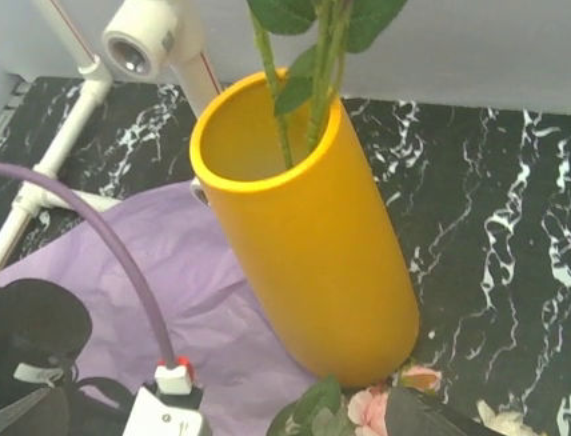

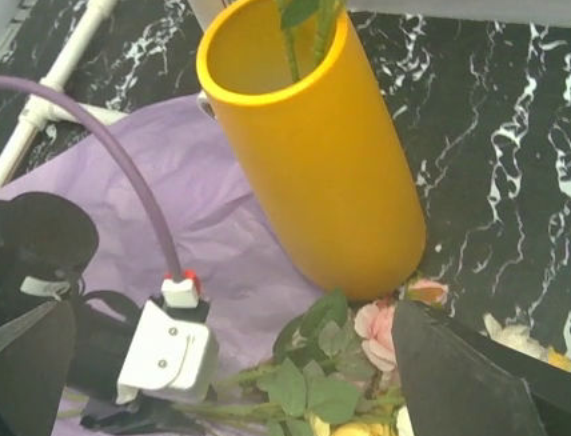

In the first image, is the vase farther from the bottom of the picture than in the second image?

no

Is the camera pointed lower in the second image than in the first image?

yes

